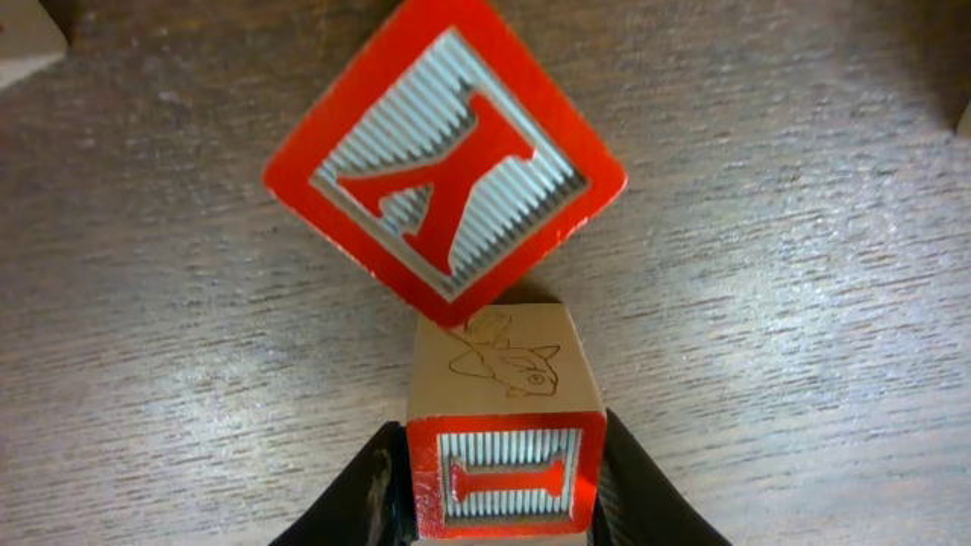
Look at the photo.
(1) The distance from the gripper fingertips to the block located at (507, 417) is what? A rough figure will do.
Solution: 1 inch.
